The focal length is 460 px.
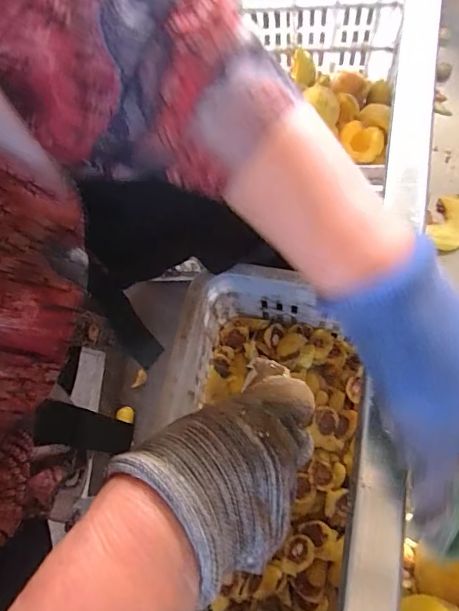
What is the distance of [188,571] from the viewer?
0.196 meters

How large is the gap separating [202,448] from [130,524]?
1.67 inches

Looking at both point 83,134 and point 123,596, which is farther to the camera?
point 83,134

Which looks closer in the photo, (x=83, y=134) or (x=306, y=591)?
(x=83, y=134)

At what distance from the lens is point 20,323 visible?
24.9cm

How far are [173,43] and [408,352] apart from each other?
164 millimetres

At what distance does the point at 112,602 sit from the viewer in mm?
184

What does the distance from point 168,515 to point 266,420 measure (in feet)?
0.203

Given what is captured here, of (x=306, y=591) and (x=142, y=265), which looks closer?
(x=142, y=265)

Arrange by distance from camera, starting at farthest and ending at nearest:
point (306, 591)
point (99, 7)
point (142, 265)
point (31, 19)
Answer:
1. point (306, 591)
2. point (142, 265)
3. point (99, 7)
4. point (31, 19)

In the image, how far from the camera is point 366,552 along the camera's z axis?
349 millimetres

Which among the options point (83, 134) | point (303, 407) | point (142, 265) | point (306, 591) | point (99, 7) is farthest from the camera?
point (306, 591)

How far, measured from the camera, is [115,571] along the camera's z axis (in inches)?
7.42

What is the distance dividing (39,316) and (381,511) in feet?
0.939

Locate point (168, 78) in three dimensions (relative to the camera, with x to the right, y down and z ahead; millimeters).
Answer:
(-25, -101, 210)

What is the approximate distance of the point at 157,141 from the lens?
0.222 metres

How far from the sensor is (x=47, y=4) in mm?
171

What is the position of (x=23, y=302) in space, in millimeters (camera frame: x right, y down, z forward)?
(-102, -1, 247)

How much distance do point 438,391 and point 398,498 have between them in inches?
3.36

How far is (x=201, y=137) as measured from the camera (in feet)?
0.681

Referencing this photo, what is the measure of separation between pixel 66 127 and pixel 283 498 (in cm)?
19.9

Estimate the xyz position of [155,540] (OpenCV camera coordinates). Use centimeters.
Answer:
(-2.9, 9.7, 19.4)

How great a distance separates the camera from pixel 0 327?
0.244m
